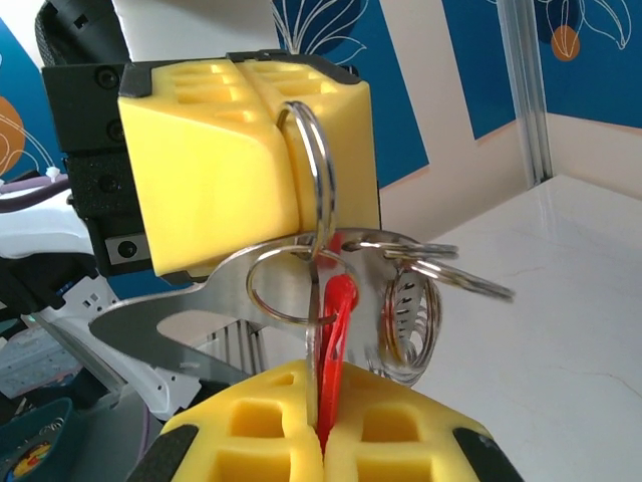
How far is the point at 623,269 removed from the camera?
567mm

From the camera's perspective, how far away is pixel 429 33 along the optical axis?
0.702 m

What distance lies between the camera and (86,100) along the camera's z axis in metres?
0.111

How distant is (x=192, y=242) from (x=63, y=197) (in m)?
0.277

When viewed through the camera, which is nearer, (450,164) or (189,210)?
(189,210)

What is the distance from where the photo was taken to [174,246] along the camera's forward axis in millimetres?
73

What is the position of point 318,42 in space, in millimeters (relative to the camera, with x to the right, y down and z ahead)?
(-1, -336, 664)

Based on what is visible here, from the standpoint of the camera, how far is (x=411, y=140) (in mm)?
777

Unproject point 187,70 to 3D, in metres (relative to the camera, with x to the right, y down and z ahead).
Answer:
(-0.031, -0.040, 0.092)

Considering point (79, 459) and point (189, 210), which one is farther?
point (79, 459)

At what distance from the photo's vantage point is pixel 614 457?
39.3cm

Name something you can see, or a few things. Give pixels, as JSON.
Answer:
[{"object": "red key", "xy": [336, 302]}, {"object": "keyring", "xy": [323, 186]}]

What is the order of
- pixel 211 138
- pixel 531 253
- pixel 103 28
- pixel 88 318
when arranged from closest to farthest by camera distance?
pixel 211 138 → pixel 103 28 → pixel 88 318 → pixel 531 253

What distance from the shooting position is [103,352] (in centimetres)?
43.9

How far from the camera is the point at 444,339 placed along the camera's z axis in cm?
59.4

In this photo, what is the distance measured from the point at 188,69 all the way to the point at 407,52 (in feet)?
2.326

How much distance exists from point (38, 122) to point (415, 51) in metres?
0.642
